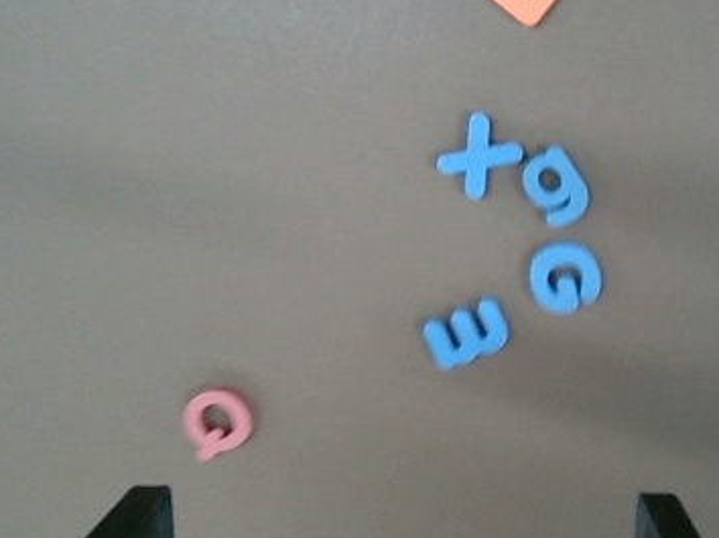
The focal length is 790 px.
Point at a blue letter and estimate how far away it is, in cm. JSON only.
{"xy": [563, 273], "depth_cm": 36.6}
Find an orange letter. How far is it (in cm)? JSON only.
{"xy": [527, 1], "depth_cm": 33.7}
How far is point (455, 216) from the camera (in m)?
0.366
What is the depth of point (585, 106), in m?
0.351
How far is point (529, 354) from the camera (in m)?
0.377
